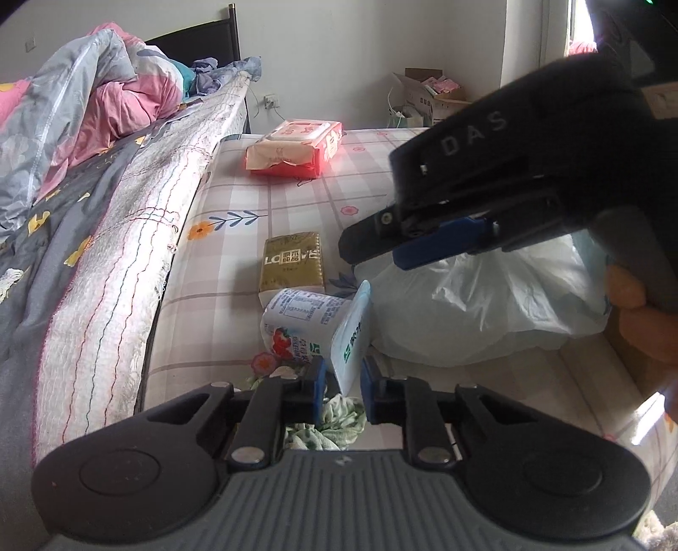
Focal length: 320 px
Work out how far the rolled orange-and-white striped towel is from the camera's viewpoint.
This image doesn't seem to have a rolled orange-and-white striped towel in it.
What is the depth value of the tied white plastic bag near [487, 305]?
Looks like 18.6 centimeters.
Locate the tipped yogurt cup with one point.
[305, 326]
